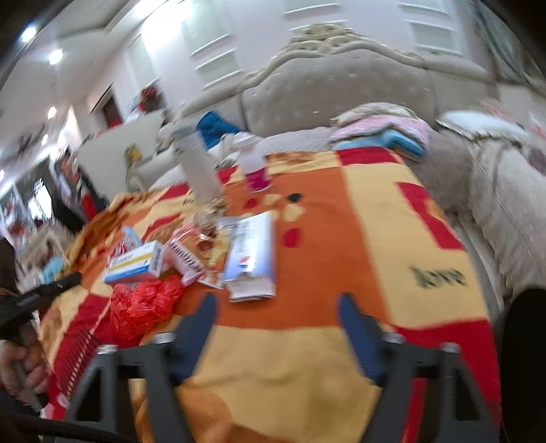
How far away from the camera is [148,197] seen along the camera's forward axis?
68.8 cm

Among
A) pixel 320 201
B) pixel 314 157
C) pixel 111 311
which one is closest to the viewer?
pixel 111 311

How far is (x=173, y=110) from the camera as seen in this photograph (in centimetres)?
177.9

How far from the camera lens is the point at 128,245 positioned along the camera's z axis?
11.11 inches

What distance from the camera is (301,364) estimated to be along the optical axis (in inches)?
5.21

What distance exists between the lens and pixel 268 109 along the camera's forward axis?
4.481 ft

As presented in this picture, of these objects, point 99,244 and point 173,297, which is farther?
point 99,244

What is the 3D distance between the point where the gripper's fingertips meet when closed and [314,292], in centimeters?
6.3

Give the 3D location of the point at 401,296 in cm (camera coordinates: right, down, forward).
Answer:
(10.6, 4.5, 14.9)

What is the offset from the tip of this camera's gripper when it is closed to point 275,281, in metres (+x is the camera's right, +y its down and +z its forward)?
(0.001, 0.003, 0.077)

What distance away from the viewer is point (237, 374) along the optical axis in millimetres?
140

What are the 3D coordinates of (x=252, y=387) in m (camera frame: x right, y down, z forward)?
(-0.016, 0.108, 0.129)

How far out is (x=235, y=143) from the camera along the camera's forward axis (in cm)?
34.7

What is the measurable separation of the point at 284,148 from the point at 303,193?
0.799 metres

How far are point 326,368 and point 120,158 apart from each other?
2.067 metres

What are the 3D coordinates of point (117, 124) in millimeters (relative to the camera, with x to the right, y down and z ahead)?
(-1601, -1196, 1444)

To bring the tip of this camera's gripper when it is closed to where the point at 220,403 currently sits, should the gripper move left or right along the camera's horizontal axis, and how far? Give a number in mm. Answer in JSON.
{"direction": "left", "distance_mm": 42}

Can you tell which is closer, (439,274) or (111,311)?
(439,274)

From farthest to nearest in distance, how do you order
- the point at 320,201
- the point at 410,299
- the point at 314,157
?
the point at 314,157, the point at 320,201, the point at 410,299

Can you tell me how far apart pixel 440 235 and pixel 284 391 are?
223 millimetres

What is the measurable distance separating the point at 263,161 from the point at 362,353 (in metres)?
0.368

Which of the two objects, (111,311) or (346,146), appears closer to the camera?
(111,311)

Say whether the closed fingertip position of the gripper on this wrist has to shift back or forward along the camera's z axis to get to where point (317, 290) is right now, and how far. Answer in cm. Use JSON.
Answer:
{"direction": "forward", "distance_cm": 5.3}

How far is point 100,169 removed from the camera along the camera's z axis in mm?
1229

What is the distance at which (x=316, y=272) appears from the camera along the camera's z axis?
19.9cm

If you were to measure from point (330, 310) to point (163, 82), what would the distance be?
8.584ft

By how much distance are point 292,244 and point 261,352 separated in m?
0.129
